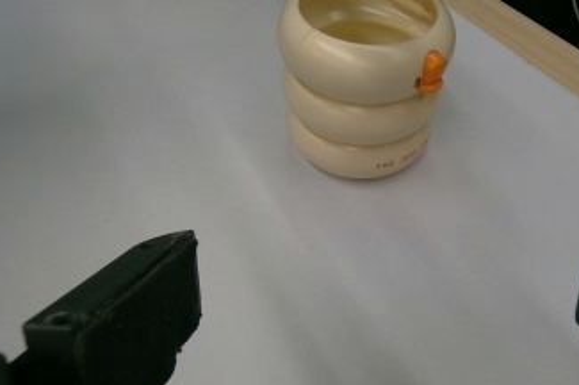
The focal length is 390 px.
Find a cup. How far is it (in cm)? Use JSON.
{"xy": [364, 84], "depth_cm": 20.1}
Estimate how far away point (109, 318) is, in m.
0.061
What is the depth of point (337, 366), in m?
0.203
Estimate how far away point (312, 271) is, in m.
0.232
